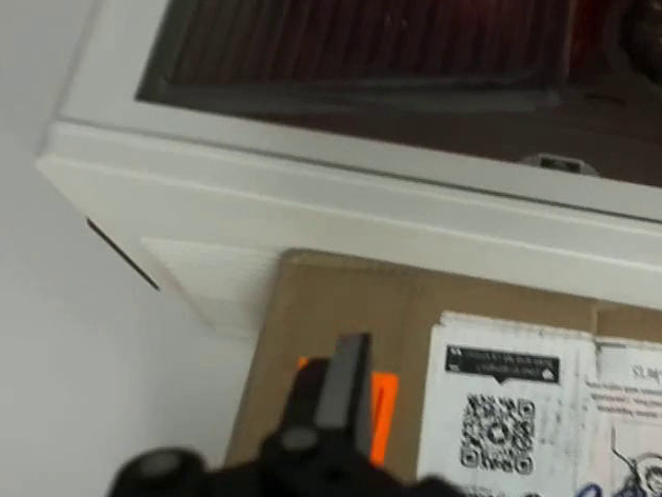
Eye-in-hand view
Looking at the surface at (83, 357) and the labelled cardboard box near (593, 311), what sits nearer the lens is the labelled cardboard box near (593, 311).
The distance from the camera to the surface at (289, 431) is 11.8 cm.
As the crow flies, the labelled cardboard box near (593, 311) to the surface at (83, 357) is 47.2 cm.
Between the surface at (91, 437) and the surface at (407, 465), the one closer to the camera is the surface at (407, 465).
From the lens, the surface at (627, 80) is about 58.1 cm away.
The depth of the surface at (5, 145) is 74.2 cm.
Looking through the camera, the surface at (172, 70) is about 36.6 cm away.
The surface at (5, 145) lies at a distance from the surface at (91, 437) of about 27.3 cm.
